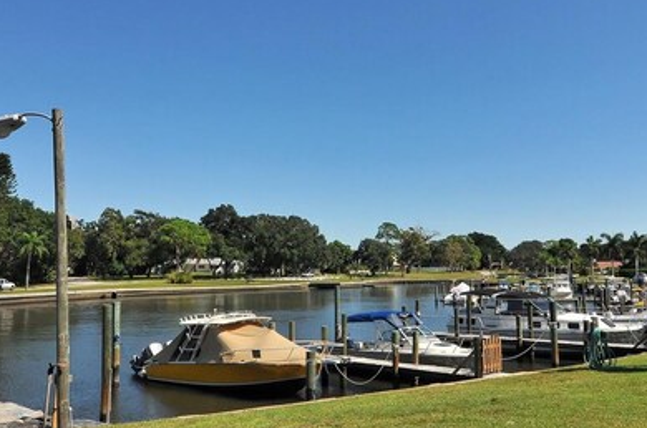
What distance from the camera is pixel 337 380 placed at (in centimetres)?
2542

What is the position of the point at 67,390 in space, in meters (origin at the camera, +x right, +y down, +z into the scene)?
(-4.60, 3.20, 12.09)

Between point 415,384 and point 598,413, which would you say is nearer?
point 598,413

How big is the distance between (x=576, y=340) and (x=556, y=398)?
748 inches

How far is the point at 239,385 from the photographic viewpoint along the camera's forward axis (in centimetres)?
2349

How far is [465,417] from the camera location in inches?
447

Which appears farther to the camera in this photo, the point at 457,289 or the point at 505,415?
the point at 457,289

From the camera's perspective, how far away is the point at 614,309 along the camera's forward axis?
4293 centimetres

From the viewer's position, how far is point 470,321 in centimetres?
3572

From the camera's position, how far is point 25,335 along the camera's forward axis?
4198 cm

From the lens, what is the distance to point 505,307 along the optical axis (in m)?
36.8

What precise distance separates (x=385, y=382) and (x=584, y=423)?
15.1 m

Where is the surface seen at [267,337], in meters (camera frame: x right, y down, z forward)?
(-2.04, 4.62, 24.53)

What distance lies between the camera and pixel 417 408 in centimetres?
1305

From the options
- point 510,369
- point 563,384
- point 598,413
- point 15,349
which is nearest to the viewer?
point 598,413

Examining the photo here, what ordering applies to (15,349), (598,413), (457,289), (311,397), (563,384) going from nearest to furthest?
(598,413) < (563,384) < (311,397) < (15,349) < (457,289)

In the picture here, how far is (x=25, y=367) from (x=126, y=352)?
672cm

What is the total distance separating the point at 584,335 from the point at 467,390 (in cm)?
1467

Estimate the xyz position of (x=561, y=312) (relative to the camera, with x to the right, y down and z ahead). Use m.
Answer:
(12.73, 5.30, 34.27)

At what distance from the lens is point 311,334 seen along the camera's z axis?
43.8 meters

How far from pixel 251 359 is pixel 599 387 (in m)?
12.9

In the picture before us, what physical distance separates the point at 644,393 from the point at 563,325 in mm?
19625

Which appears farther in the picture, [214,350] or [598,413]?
[214,350]
